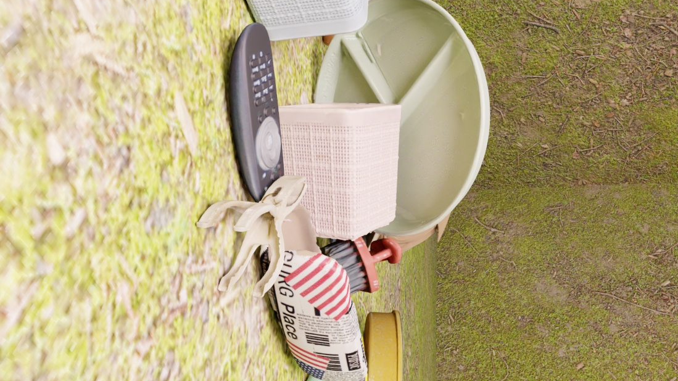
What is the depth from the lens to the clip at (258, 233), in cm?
37.9
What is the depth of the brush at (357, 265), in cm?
55.0
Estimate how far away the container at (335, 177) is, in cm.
50.3
